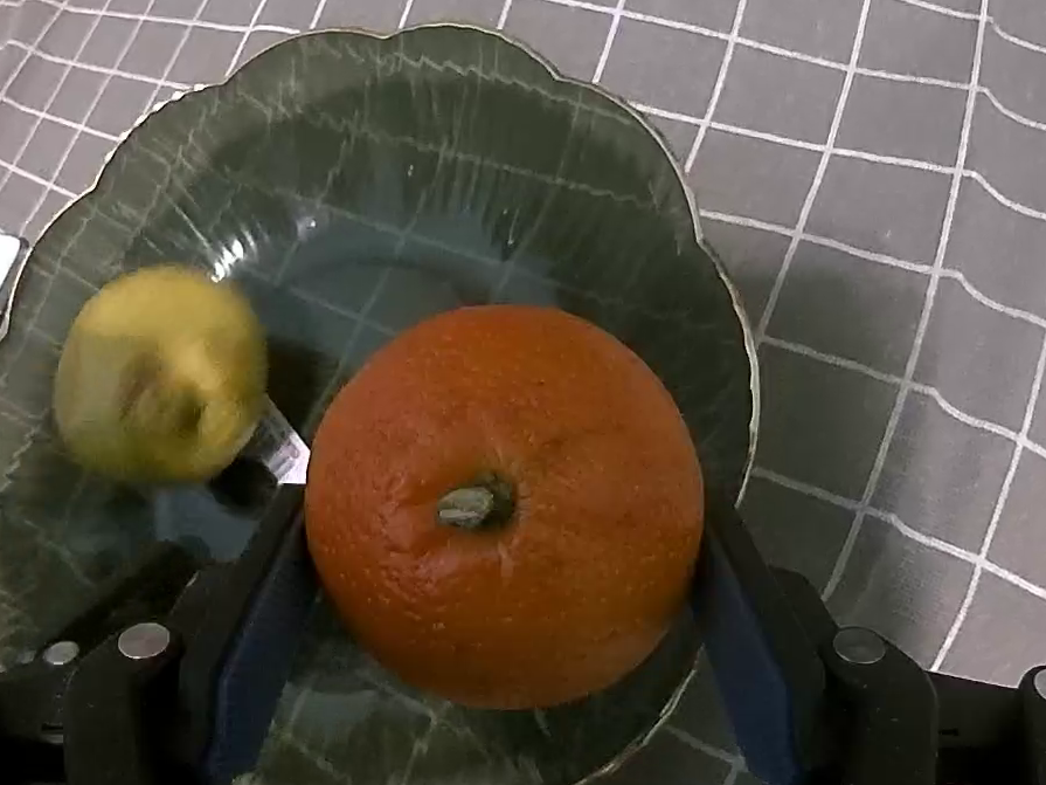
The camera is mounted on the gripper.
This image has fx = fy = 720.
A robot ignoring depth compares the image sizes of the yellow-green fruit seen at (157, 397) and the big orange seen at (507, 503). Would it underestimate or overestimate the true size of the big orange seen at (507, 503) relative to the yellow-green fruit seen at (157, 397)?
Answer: overestimate
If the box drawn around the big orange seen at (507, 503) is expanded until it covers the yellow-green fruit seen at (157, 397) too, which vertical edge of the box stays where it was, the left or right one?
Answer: right
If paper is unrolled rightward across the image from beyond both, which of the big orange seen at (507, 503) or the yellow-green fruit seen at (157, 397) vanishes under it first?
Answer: the yellow-green fruit
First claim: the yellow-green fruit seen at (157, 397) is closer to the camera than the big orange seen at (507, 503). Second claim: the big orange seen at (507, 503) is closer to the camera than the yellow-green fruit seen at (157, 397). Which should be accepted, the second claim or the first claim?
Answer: the second claim
